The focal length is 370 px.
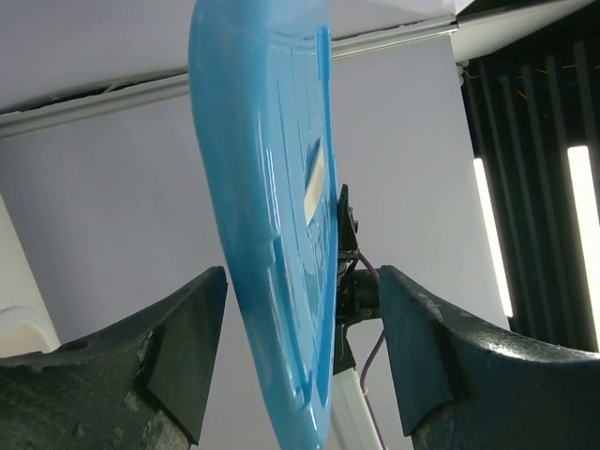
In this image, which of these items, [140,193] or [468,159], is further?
[468,159]

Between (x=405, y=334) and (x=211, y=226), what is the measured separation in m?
0.671

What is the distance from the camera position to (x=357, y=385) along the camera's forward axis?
19.68 inches

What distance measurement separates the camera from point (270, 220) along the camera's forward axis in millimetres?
112

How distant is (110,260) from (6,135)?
0.280 m

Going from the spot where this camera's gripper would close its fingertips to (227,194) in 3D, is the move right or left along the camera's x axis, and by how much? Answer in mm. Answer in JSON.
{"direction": "left", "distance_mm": 21}

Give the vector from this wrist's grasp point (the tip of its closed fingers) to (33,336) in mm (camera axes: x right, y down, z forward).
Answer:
(-219, 72, 144)

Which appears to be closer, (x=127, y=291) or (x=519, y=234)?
(x=127, y=291)

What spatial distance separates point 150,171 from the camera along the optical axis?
70.7 cm

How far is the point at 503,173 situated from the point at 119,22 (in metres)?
2.899

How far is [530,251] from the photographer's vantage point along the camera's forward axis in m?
2.839

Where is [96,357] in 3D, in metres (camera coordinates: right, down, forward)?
(-0.035, 0.022, 0.061)

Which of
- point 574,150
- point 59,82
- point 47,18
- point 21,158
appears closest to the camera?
point 47,18

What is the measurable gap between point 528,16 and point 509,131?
1.495 metres

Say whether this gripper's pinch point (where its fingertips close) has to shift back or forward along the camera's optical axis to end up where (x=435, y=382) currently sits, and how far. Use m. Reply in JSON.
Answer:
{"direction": "back", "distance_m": 0.065}

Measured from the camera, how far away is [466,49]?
165.2 centimetres

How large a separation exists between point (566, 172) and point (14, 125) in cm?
301.7

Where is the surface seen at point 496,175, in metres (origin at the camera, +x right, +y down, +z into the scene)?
(1.540, -0.391, 2.934)

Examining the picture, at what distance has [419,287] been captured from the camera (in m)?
0.113

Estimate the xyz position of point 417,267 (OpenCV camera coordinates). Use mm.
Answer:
(253, 98, 825)

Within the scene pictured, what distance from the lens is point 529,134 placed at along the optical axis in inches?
103.70

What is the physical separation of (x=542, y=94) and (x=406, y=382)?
116.08 inches

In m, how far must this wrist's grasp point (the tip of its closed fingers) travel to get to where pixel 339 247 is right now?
0.276

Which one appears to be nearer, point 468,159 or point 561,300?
point 468,159

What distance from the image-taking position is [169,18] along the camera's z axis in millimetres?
492

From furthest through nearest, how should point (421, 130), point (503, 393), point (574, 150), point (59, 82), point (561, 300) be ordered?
point (561, 300) → point (574, 150) → point (421, 130) → point (59, 82) → point (503, 393)

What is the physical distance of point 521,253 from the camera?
2.860m
